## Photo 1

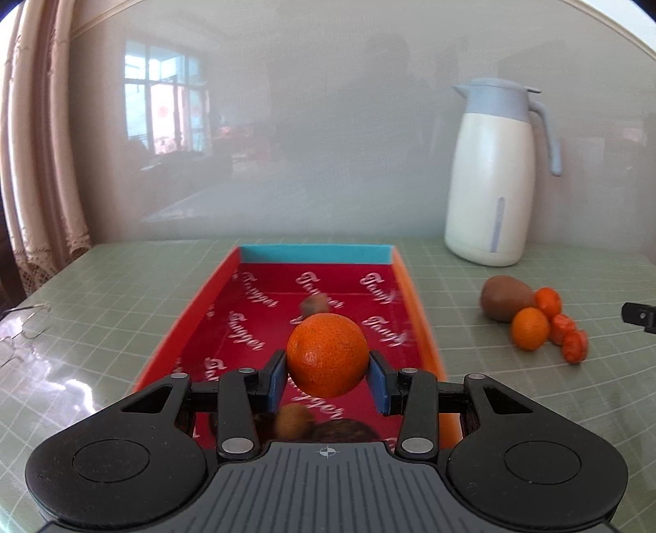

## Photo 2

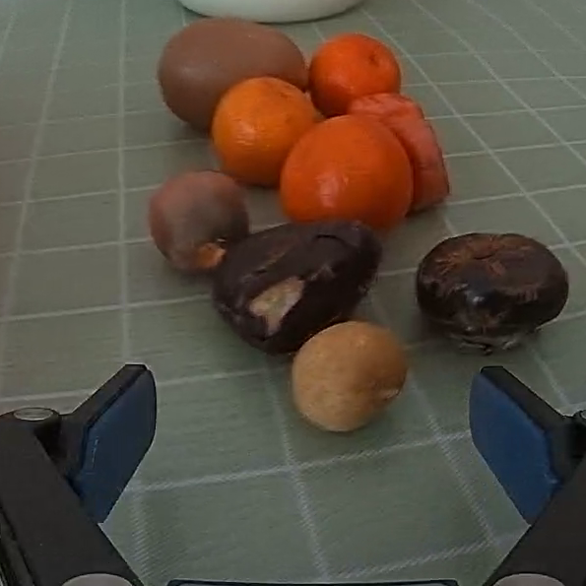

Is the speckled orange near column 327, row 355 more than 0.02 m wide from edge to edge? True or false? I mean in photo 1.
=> True
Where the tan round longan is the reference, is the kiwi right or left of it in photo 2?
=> Left
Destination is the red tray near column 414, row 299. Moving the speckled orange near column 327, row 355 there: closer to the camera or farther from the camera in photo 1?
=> Farther
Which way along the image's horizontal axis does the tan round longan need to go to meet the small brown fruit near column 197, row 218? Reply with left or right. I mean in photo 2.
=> Left
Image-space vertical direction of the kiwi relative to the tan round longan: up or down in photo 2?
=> Up
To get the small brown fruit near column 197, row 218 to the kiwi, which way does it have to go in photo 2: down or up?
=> Up
